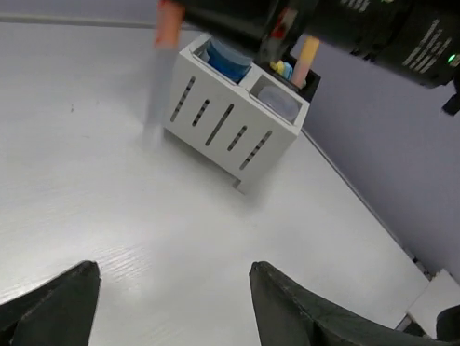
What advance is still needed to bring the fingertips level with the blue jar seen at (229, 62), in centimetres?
38.3 centimetres.
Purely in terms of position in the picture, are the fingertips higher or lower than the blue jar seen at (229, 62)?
Lower.
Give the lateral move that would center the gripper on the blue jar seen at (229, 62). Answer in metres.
0.061 metres to the right.
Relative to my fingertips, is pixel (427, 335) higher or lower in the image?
Lower.
